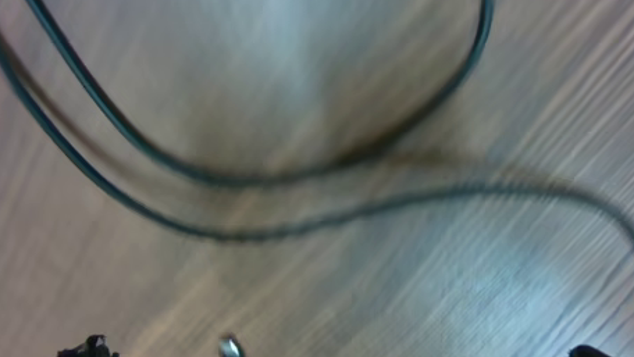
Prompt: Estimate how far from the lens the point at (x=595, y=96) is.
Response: Approx. 0.195 metres.

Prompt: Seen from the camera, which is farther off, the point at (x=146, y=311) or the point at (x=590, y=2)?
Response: The point at (x=146, y=311).

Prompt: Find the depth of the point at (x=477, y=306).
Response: Approx. 0.223 metres.

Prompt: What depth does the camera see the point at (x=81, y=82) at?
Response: Approx. 0.204 metres.

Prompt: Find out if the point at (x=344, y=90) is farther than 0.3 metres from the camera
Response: Nope.

